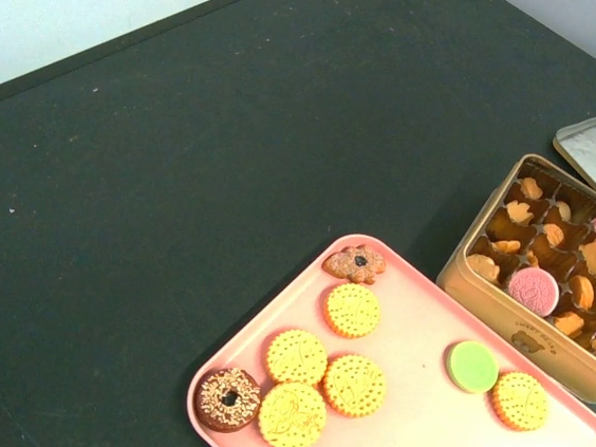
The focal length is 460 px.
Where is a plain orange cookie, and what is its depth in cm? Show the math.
Pixel: (355, 388)
Endpoints: (323, 386), (386, 386)
Size in pixels = 386 - 323 = 63 px
Real size ≈ 4.9 cm
Distance from the camera = focal length · real size / size in pixels = 460 · 4.9 / 63 = 35.8 cm
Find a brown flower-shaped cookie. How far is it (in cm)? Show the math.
Pixel: (355, 264)
Endpoints: (330, 255), (383, 271)
Size in pixels = √((383 - 330)² + (271 - 255)²) = 55 px
Real size ≈ 4.9 cm
Distance from the camera = focal length · real size / size in pixels = 460 · 4.9 / 55 = 41.0 cm
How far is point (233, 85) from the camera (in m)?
0.498
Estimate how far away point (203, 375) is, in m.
0.328
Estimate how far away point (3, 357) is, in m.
0.313
